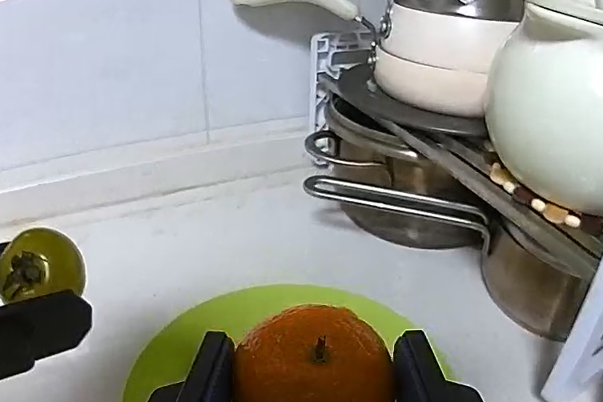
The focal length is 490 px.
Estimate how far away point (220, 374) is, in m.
0.10
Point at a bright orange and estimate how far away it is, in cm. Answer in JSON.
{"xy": [313, 385], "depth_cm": 10.0}
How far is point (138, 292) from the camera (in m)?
0.41
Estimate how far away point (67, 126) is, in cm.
47.9
